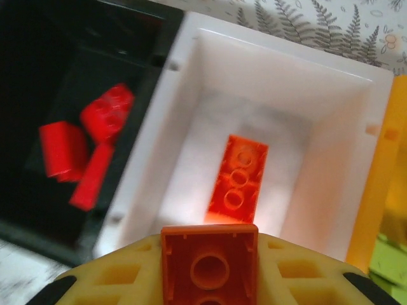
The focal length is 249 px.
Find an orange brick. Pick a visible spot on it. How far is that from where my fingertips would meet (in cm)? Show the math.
Where the fingertips would meet: pixel (208, 247), depth: about 9.3 cm
Orange brick: pixel (210, 250), depth: about 7.8 cm
Ahead = object depth - fingertip depth = 7.8 - 9.3 = -1.5 cm
Right of the fingertips: about 0.0 cm
Down from the fingertips: about -0.5 cm
Straight-line distance = sqrt(ahead^2 + right^2 + down^2) = sqrt((-1.5)^2 + 0.0^2 + (-0.5)^2) = 1.6 cm
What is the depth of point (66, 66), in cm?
21.6
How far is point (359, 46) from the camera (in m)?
0.217
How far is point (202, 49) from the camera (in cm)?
15.7
